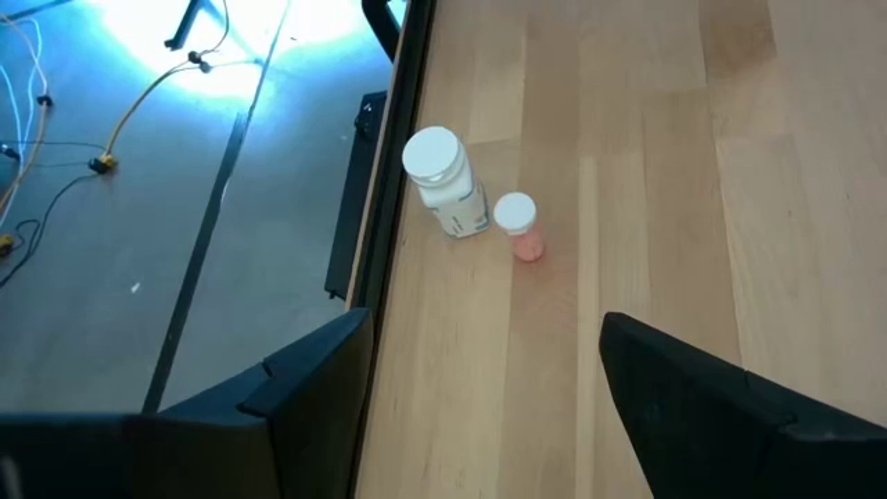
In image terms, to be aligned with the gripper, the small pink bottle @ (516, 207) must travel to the left.
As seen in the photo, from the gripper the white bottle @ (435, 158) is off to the left.
